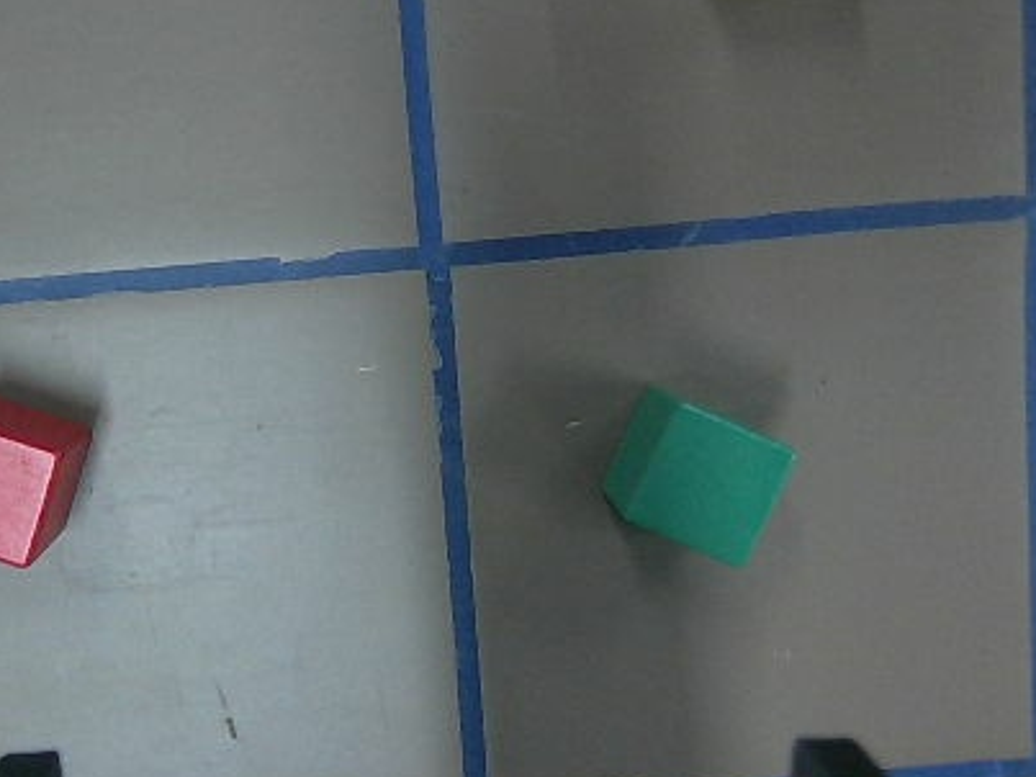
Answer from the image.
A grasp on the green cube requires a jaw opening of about 0.060 m.
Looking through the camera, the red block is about 0.450 m away.
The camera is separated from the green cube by 0.444 m.
